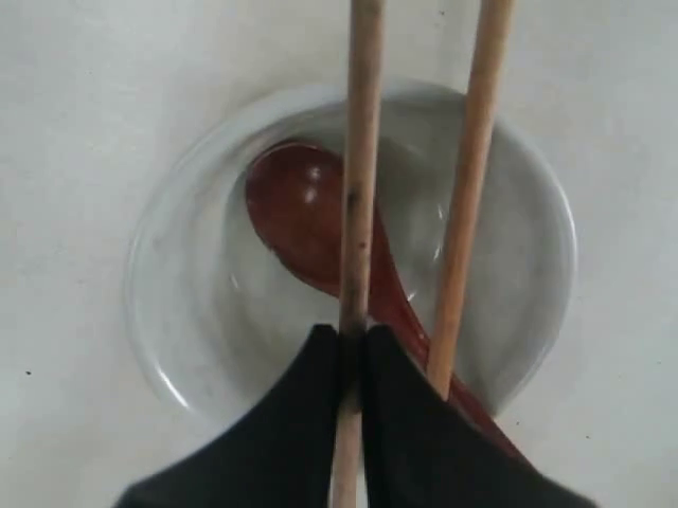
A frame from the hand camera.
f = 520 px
(1) how far between the point at [208, 49] and the wooden spoon located at [307, 212]
I need it in metres. Format: JSON
Solution: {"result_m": 0.062}
(2) Could you estimate how far the point at [642, 404] is from the camera (metres)? Format: JSON
Solution: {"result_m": 0.256}
(3) How far apart are the point at [381, 163] and the point at [148, 405] in real space, point to point (metres)? Format: JSON
Solution: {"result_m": 0.139}
(4) From the camera, how far is the wooden spoon located at [307, 212] (metres)? Format: JSON
Solution: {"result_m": 0.161}
